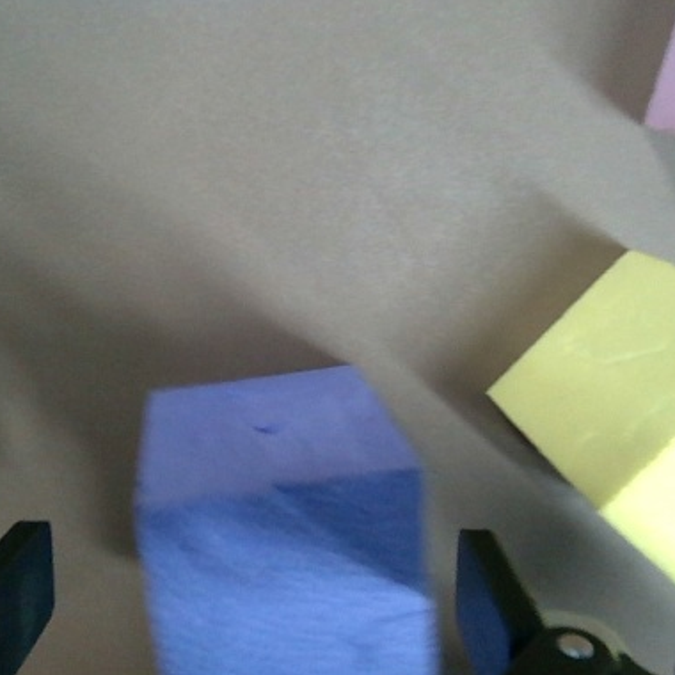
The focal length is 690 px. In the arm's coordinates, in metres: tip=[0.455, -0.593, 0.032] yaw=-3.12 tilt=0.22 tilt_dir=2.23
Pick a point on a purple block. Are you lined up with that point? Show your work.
Purple block: pixel (279, 500)
Spot straight below the gripper: (255, 562)
Gap right in the picture: about 0.004 m
Gap up in the picture: about 0.029 m
Picture right, in the arm's axes = (cos(yaw), sin(yaw)) = (cos(-3.12), sin(-3.12)) = (-1.000, -0.022)
Picture up, in the arm's axes = (-sin(yaw), cos(yaw)) = (0.022, -1.000)
Move = gap right * picture right + gap up * picture up = 0.004 * (-1.000, -0.022) + 0.029 * (0.022, -1.000) = (-0.003, -0.029) m
New position = tip + move = (0.455, -0.593) + (-0.003, -0.029) = (0.452, -0.622) m
Length of the move = sqrt((-0.003)^2 + (-0.029)^2) = 0.029 m
Lined up (within 0.02 m)? 0.029 >= 0.02, so no
